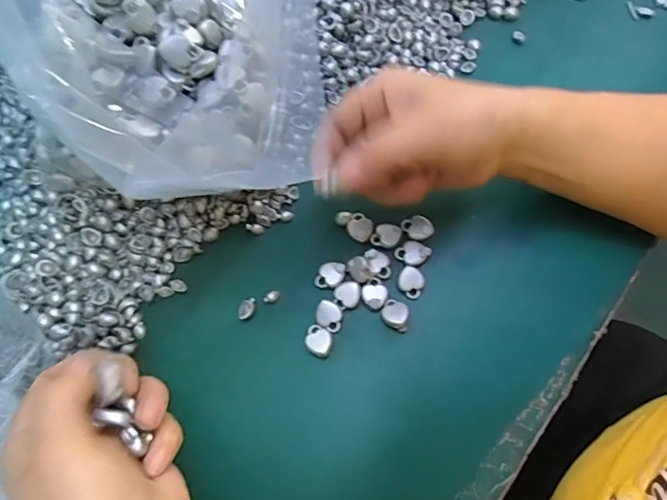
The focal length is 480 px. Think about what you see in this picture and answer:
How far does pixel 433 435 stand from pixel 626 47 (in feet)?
1.023

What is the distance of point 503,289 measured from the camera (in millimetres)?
310

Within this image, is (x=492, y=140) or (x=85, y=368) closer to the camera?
(x=85, y=368)

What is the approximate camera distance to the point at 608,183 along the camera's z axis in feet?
0.904

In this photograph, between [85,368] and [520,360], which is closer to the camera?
[85,368]

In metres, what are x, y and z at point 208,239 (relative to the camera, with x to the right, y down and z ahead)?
(-0.085, -0.007, 0.327)

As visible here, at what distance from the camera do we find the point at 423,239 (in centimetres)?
31.5

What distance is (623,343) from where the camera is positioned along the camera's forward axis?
40.1 centimetres

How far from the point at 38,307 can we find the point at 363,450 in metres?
0.221

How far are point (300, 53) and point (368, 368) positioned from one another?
0.730ft

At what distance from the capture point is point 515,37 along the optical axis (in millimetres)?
367

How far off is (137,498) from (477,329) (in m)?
0.206

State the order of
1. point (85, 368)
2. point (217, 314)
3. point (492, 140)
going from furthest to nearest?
1. point (217, 314)
2. point (492, 140)
3. point (85, 368)

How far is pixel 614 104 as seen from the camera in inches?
10.39

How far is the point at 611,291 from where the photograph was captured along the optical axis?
0.301 m

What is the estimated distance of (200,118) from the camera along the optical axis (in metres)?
0.264

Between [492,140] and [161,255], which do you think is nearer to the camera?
[492,140]

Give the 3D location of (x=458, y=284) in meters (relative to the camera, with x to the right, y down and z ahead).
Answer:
(0.081, 0.022, 0.311)

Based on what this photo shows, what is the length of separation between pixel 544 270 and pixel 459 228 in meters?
0.061

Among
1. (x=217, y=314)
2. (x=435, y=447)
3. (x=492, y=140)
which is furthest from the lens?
(x=217, y=314)

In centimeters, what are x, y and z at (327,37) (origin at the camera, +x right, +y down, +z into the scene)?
(-0.4, -15.5, 34.9)

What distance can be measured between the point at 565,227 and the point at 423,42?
17.6 centimetres

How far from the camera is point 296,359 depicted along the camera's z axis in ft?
0.979
